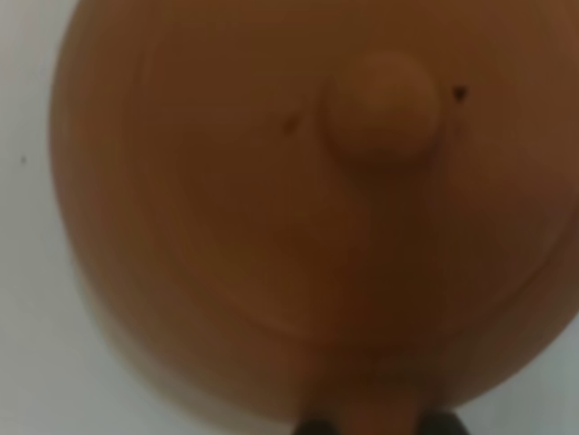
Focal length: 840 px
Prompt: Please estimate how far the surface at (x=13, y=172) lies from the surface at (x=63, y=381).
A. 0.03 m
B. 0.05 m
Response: B.

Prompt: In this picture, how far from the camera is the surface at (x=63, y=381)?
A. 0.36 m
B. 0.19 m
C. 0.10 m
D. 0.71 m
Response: B.

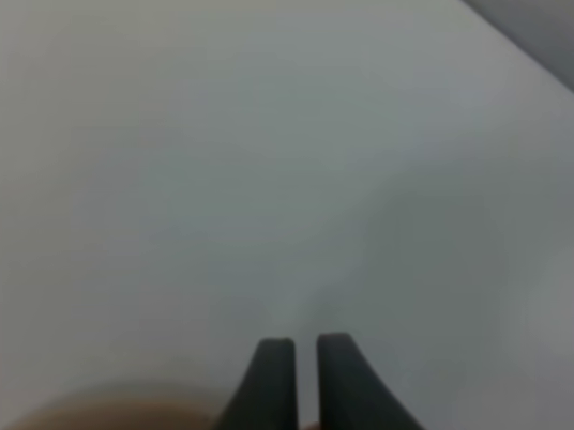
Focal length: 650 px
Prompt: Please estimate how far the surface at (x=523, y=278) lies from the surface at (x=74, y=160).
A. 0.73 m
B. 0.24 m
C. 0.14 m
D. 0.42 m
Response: C.

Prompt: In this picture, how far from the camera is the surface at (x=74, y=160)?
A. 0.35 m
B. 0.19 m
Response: B.

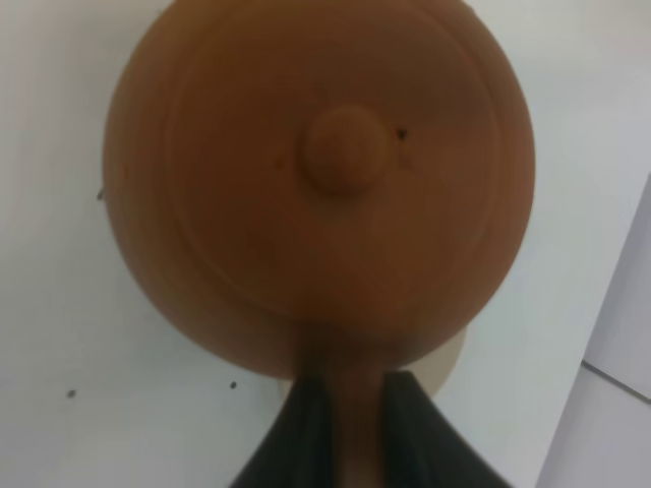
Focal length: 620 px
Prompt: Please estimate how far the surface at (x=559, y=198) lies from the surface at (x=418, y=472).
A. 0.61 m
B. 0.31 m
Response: B.

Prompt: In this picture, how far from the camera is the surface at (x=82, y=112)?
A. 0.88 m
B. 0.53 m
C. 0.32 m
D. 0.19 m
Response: D.

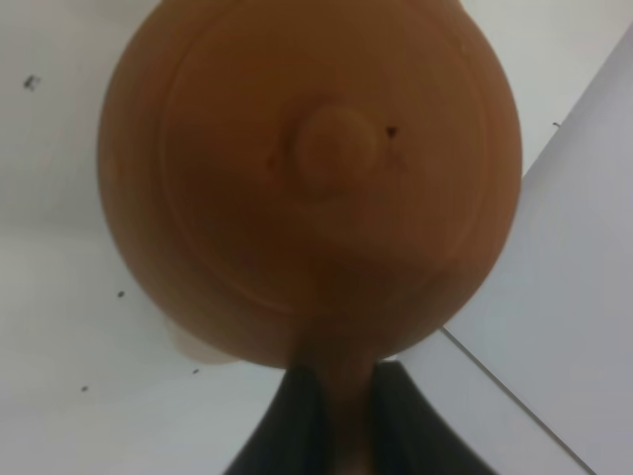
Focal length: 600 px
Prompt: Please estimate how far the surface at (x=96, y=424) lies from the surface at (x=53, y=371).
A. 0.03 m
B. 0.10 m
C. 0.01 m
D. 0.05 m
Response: D.

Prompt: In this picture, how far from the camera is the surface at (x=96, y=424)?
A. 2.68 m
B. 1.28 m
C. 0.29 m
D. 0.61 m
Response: C.

